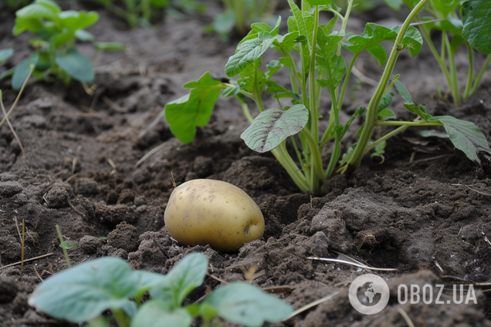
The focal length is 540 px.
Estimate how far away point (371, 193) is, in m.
0.502
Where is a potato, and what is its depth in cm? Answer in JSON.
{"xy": [213, 215], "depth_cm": 45.2}
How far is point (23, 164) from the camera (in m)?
0.586
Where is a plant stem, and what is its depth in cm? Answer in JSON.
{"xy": [313, 107], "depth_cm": 49.4}
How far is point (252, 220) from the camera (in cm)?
46.7
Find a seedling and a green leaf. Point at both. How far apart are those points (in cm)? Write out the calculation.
Seedling: pixel (163, 301), depth ~ 33.8 cm
Green leaf: pixel (89, 289), depth ~ 32.4 cm
Difference across the image ~ 4.4 cm
Depth difference = 33.8 - 32.4 = 1.4 cm
Total distance = sqrt(difference across the image**2 + depth difference**2) = sqrt(4.4**2 + 1.4**2) = 4.6 cm
